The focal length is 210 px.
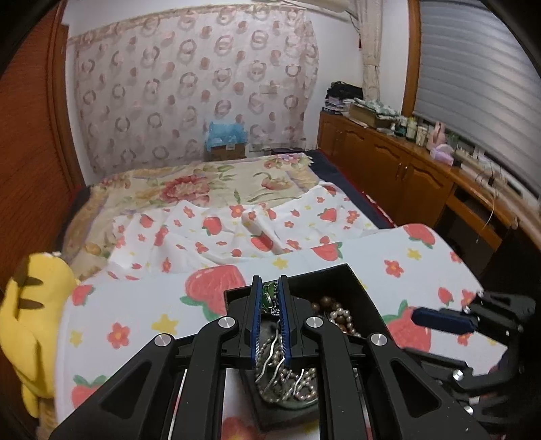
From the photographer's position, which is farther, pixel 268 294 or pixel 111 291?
pixel 111 291

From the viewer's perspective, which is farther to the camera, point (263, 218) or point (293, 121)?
point (293, 121)

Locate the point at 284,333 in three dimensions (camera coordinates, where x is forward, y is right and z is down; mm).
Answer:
(75, 6, 41)

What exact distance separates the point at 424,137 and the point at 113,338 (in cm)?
187.4

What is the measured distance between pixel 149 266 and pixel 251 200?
534mm

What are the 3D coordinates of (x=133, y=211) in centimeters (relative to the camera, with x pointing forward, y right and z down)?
(79.6, -62.2, -8.6)

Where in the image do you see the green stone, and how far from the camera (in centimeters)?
(269, 293), 18.3 centimeters

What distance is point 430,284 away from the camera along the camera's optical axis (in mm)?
245

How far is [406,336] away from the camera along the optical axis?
7.47 inches

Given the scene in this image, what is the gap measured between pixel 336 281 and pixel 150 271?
52.1cm

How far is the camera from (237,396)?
0.148 m

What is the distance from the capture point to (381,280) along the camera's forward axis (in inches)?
10.13

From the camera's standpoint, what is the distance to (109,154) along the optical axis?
144.4 cm

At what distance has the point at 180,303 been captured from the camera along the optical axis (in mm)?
221

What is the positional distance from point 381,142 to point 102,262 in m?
1.785

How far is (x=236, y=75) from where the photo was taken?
4.788ft

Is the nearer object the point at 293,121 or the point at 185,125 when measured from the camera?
the point at 185,125

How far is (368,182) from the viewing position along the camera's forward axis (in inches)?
60.15
